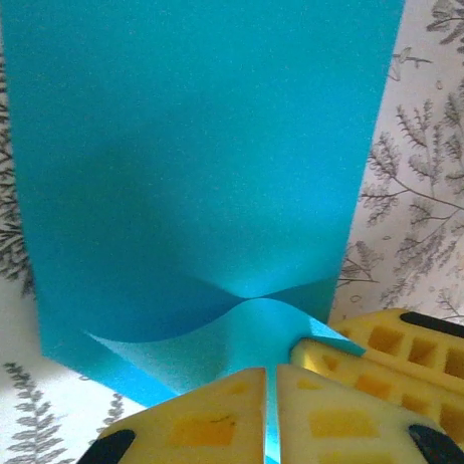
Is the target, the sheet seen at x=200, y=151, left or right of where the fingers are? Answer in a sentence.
To grasp the sheet seen at x=200, y=151, the jaws have to slide left.
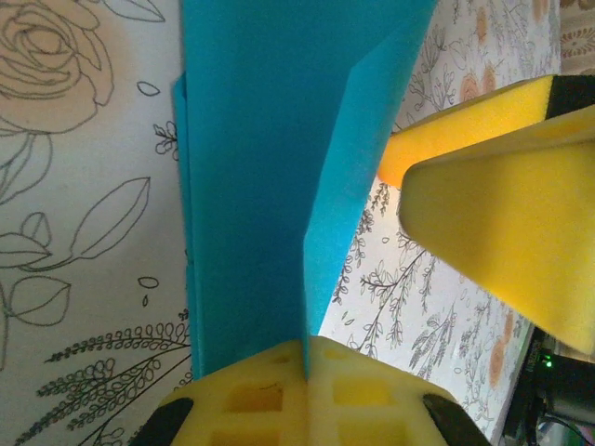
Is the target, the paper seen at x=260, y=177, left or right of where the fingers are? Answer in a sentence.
To grasp the paper seen at x=260, y=177, the jaws have to slide left.
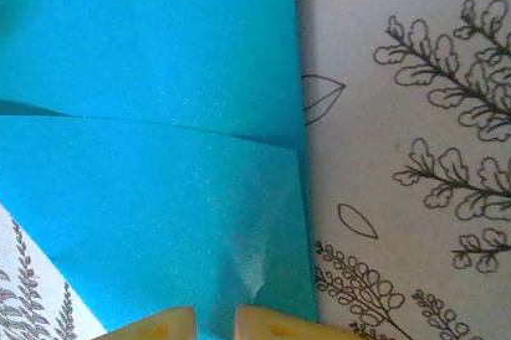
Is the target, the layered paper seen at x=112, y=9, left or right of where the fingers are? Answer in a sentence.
To grasp the layered paper seen at x=112, y=9, the jaws have to slide left.
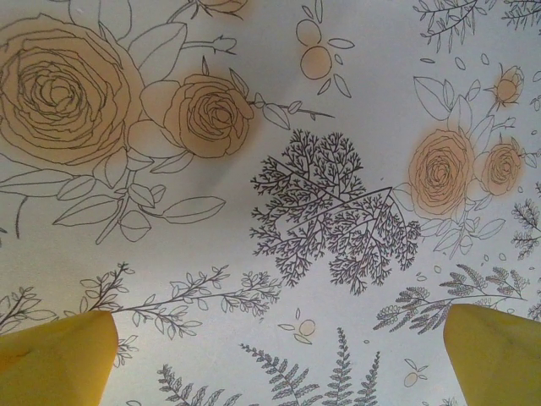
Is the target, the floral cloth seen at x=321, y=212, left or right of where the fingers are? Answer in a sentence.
To grasp the floral cloth seen at x=321, y=212, the jaws have to slide right.
